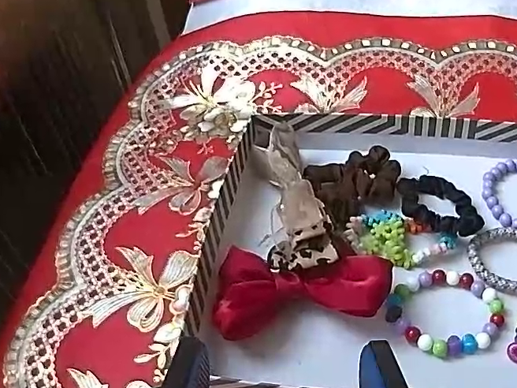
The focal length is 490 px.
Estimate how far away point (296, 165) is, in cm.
35.0
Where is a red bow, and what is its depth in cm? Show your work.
Pixel: (355, 283)
Opposite edges: (219, 293), (383, 302)
Size in the image = √((383 − 219)² + (302 − 293)²) = 164 px
Actual size ≈ 10.0 cm
Depth = focal length × actual size ÷ size in the image = 490 × 10.0 ÷ 164 = 29.9 cm
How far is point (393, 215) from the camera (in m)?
0.333
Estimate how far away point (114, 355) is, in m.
0.298
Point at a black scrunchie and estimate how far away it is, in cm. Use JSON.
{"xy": [469, 223], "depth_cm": 31.8}
